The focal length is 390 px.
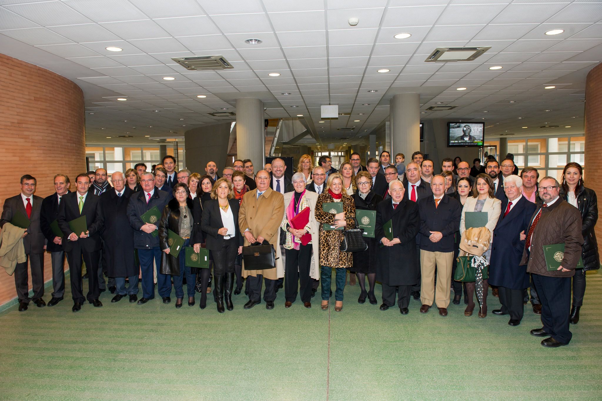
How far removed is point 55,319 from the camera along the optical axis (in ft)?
15.8

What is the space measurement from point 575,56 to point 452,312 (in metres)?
5.20

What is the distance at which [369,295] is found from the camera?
521 cm

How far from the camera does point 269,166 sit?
7473mm

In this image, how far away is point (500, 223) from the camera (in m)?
4.44

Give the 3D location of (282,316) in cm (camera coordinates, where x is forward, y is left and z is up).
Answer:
(477, 23, -143)

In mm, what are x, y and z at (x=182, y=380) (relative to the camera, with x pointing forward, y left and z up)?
(3346, 1023, -1557)

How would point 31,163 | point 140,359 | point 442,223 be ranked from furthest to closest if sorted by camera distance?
1. point 31,163
2. point 442,223
3. point 140,359

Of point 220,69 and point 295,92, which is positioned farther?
point 295,92

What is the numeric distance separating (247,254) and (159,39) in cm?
333

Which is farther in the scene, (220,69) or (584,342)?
(220,69)

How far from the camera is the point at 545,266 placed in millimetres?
3725

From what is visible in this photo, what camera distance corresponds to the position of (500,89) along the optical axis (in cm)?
963

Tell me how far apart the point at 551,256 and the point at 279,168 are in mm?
3585

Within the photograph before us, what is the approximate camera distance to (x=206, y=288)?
5.03 meters

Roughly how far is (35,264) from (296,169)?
1553 cm

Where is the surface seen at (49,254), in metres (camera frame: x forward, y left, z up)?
(6.66, 4.33, -0.93)

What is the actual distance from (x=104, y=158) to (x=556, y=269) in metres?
31.1

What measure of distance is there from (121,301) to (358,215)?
3.53 m

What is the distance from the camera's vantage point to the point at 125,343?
13.4 feet

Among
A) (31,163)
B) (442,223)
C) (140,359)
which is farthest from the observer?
(31,163)

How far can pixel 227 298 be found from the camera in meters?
5.06
